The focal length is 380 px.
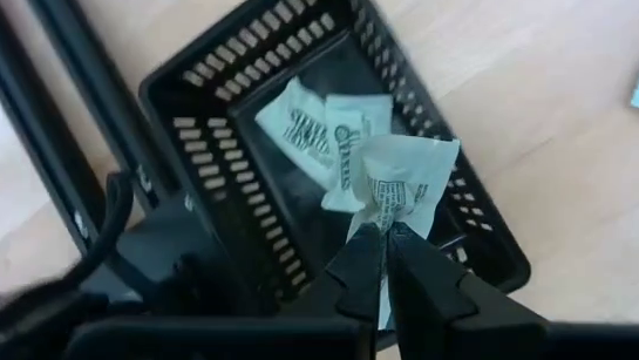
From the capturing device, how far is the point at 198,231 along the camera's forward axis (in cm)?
21.0

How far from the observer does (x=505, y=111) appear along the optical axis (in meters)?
0.186

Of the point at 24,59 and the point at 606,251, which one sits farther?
the point at 24,59

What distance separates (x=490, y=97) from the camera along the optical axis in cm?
18.8

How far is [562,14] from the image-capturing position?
6.98 inches

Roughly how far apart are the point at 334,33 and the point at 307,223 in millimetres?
105

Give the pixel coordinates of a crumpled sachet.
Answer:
(399, 181)

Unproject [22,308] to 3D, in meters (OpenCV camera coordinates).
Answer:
(-0.094, 0.041, 0.123)

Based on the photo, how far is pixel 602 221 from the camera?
0.176 meters

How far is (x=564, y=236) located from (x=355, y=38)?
0.146 meters

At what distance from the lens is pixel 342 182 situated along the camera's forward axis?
20.5 cm

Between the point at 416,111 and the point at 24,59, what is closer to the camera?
the point at 416,111

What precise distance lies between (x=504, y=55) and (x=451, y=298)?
164 millimetres

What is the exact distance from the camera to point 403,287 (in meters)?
0.081

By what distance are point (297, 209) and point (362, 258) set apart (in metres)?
0.139

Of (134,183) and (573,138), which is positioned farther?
(134,183)

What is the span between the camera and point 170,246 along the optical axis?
216mm

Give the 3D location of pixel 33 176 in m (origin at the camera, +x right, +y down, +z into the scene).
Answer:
(-0.206, -0.003, 0.279)
